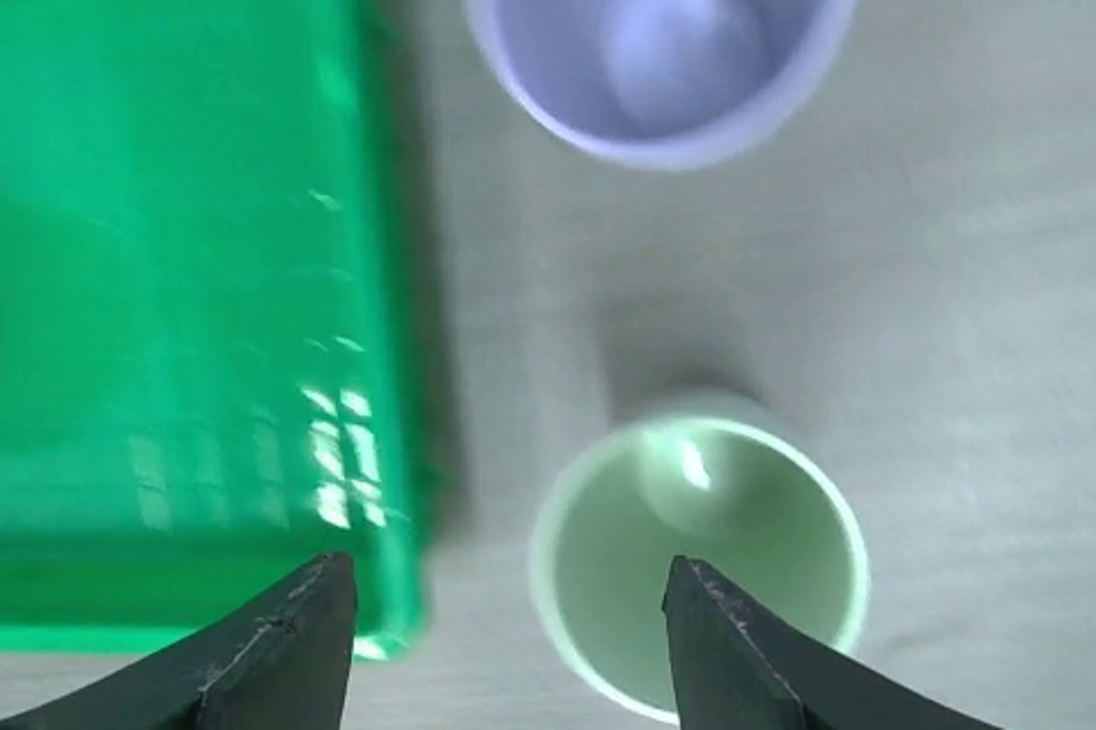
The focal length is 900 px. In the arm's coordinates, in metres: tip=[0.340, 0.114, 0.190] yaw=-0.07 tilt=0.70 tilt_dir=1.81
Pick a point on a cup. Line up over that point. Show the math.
Cup: at (660, 44)
Where the gripper would land: (589, 475)
Offset right in the image ≈ 0.005 m
Offset up in the image ≈ 0.122 m
Image right, in the arm's axes = (cos(yaw), sin(yaw)) = (cos(-0.07), sin(-0.07)) = (0.998, -0.070)
Image up, in the arm's axes = (-sin(yaw), cos(yaw)) = (0.070, 0.998)
Move = offset right · image right + offset up · image up = 0.005 · (0.998, -0.070) + 0.122 · (0.070, 0.998) = (0.014, 0.121) m
New position = tip + move = (0.340, 0.114) + (0.014, 0.121) = (0.354, 0.235) m
Length of the move = √(0.014² + 0.121²) = 0.122 m
Lined up before the move (within 0.02 m)? 0.122 ≥ 0.02, so no
